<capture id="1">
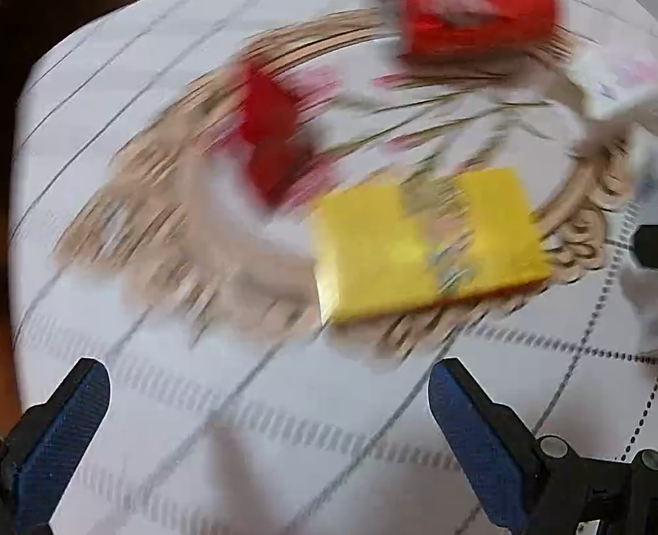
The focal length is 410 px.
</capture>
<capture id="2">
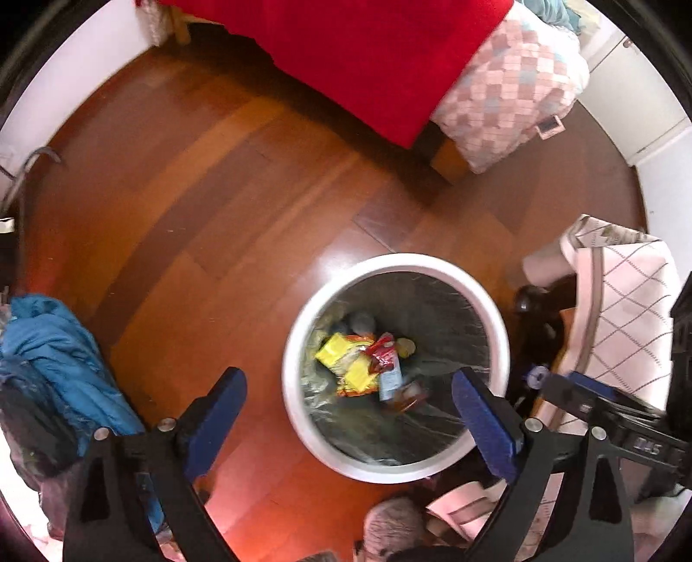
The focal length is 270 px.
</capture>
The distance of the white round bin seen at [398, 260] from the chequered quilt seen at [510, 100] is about 34.1 cm.
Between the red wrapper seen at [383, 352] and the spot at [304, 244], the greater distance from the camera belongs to the spot at [304, 244].
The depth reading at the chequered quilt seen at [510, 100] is 27.4 cm.
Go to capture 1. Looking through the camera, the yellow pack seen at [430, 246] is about 16.0 cm away.
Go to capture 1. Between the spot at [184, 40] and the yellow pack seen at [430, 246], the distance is 20.5 cm.
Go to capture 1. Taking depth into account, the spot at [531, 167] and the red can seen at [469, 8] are 8.4 cm apart.
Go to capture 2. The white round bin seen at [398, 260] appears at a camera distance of 25.9 cm.
